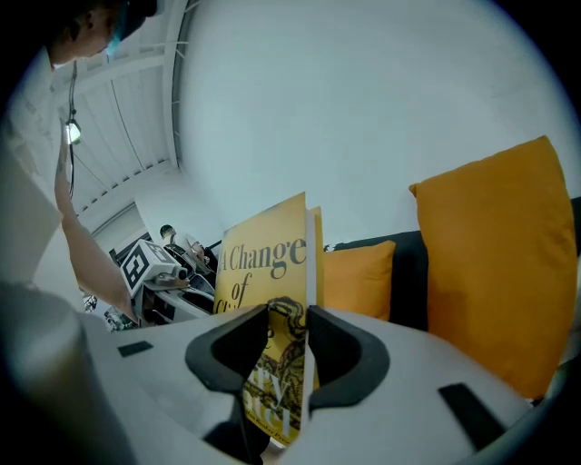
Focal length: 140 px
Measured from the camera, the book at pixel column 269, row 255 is 0.122m away.
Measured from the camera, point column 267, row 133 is 0.563m away.
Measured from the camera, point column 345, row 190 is 0.475m away.
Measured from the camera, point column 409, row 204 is 0.335m away.
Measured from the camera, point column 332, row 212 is 0.561m away.
